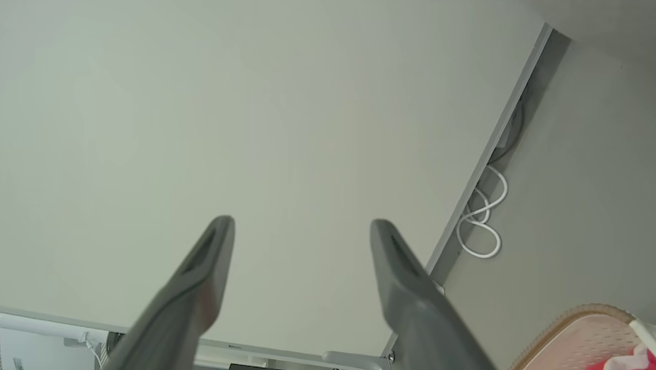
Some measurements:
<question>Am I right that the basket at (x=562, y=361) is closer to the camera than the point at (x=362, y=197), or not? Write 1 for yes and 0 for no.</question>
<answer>1</answer>
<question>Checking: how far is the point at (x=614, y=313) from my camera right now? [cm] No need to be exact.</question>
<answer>Close to 34cm.</answer>
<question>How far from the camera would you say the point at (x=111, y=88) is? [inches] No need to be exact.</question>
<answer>Around 24in.</answer>
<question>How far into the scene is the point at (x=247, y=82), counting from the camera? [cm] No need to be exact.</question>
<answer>63cm or so.</answer>
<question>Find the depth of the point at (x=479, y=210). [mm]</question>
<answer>Its depth is about 811mm.</answer>
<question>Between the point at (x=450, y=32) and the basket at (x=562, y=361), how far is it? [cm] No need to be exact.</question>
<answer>They're about 54cm apart.</answer>
